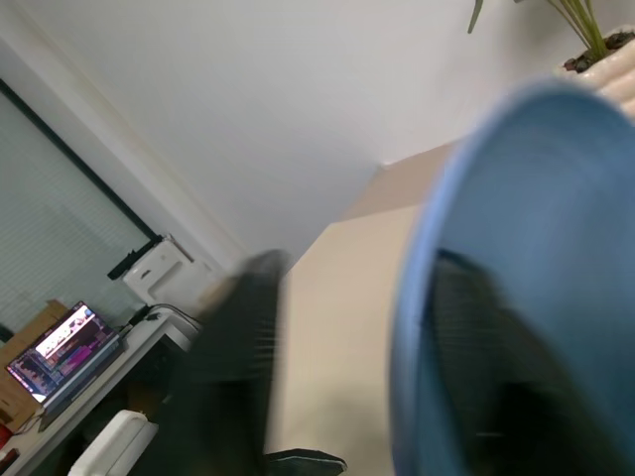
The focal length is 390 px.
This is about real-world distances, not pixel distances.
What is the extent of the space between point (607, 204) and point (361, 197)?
0.685m

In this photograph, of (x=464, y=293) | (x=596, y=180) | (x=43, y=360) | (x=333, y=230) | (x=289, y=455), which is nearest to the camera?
(x=464, y=293)

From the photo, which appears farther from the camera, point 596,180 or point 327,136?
point 327,136

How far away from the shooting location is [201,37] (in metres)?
0.879

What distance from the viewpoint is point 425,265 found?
8.1 centimetres

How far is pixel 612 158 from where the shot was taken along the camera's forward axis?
0.144 metres

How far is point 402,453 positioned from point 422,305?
0.097 feet

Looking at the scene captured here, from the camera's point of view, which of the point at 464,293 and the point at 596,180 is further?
the point at 596,180

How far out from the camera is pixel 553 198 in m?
0.139

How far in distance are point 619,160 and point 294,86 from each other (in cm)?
76.5

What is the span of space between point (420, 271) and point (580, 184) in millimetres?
102

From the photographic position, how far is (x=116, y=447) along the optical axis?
0.190m

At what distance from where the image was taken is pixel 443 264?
0.079 metres

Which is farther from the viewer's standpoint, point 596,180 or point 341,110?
point 341,110

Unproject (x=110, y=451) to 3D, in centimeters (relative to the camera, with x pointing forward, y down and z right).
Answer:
(18.6, 10.3, -9.8)

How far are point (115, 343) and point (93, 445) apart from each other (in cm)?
135.4

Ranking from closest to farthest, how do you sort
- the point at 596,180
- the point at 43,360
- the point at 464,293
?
the point at 464,293, the point at 596,180, the point at 43,360

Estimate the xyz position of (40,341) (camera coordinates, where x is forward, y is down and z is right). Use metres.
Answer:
(1.396, 0.372, -0.987)

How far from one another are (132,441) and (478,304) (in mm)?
197

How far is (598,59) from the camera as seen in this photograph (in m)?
0.438

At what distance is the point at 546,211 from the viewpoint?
13.8 centimetres

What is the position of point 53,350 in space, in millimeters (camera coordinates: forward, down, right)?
(1401, 406, -944)

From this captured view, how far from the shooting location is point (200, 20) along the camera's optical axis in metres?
0.848
